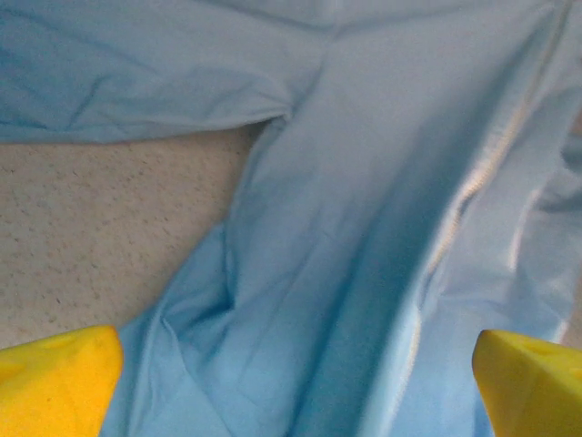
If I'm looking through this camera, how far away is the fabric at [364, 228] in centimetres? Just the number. 33.5
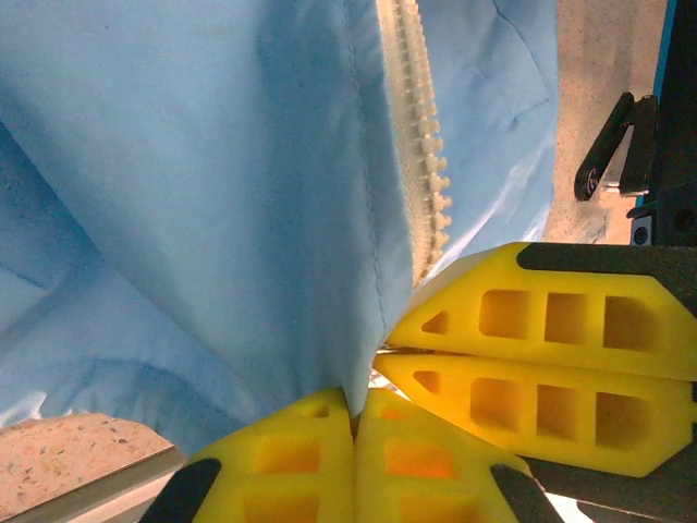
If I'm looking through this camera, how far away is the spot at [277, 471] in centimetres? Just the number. 7.3
